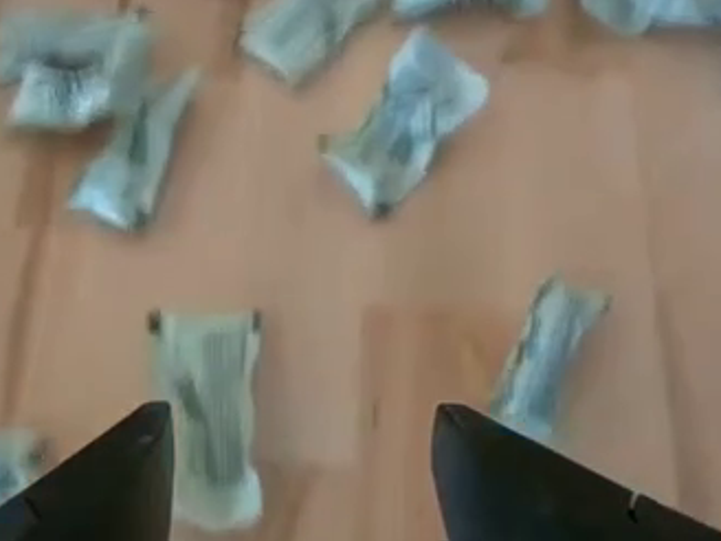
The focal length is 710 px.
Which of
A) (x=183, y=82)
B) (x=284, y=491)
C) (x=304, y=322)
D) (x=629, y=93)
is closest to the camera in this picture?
(x=284, y=491)

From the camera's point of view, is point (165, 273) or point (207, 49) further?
point (207, 49)

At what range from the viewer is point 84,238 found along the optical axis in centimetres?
21.3

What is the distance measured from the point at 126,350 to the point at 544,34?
7.09 inches

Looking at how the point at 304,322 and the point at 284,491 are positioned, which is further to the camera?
the point at 304,322

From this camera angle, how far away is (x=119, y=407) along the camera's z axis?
0.193m

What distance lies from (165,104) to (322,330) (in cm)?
9.0

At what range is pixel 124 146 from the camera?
8.52 inches

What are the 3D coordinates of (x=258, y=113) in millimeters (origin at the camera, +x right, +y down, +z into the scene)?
(-35, -53, 239)

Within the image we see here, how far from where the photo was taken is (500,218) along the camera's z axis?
0.767ft

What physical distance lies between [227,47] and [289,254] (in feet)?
0.270

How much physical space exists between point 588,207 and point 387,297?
0.235 feet

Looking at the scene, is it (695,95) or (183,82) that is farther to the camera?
(695,95)

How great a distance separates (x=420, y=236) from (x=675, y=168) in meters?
0.087

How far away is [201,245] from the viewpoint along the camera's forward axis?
0.712 ft

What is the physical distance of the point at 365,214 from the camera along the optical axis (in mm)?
228

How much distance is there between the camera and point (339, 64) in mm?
251

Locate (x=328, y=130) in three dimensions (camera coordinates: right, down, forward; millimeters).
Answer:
(-11, -46, 240)

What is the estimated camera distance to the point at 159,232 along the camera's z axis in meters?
0.217

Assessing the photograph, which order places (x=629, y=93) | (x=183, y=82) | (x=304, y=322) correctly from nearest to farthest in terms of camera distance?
(x=304, y=322), (x=183, y=82), (x=629, y=93)

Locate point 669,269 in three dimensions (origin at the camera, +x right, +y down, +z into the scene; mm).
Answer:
(92, 0, 234)

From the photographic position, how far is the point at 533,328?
0.219m

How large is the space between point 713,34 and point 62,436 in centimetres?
25.4
